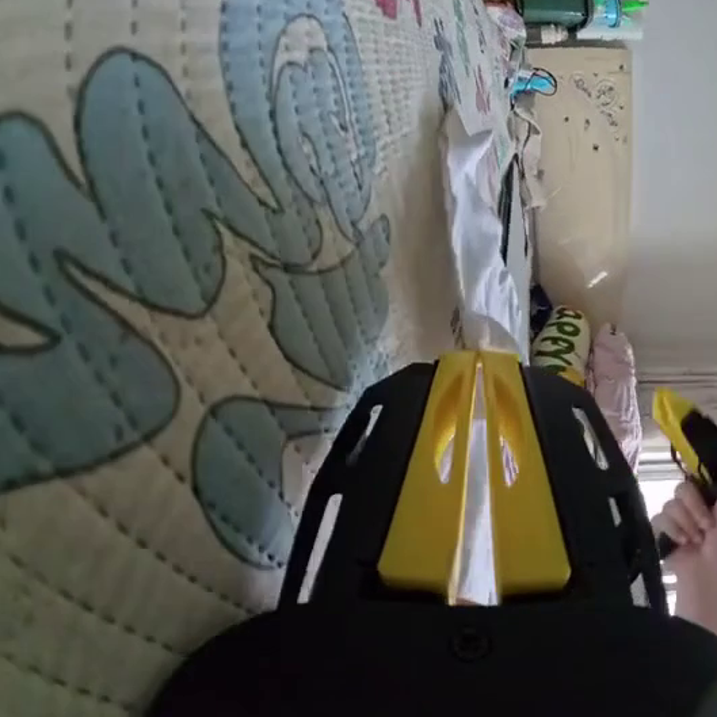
<question>How far is the point at 410,210 to the point at 590,174?
1: 273 cm 2: 132 cm</question>
<answer>1</answer>
<question>How far off is the point at 270,218 from whoever took this picture?
1: 25 cm 2: 14 cm 3: 46 cm</question>
<answer>2</answer>
<question>how far behind the point at 410,210, depth-wise, is the point at 705,292?
1: 111 cm 2: 193 cm</question>
<answer>2</answer>
<question>The point at 590,174 or the point at 583,328: which one is nearer the camera?
1: the point at 590,174 2: the point at 583,328</question>
<answer>1</answer>
<question>Order the point at 317,377 and the point at 518,92 by distance to the camera: which is closest?
1: the point at 518,92 2: the point at 317,377</question>
<answer>2</answer>
